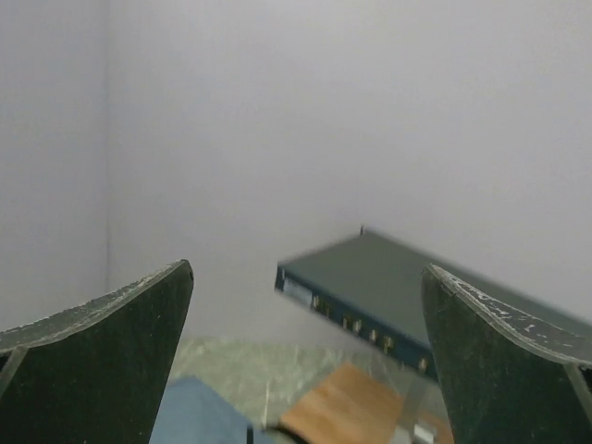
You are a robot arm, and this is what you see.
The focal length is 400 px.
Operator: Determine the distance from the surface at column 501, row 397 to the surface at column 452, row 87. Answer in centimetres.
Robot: Approximately 74.0 centimetres.
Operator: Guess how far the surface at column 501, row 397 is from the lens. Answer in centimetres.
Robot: Approximately 8.0 centimetres.
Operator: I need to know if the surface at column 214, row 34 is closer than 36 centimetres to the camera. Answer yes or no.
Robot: No.
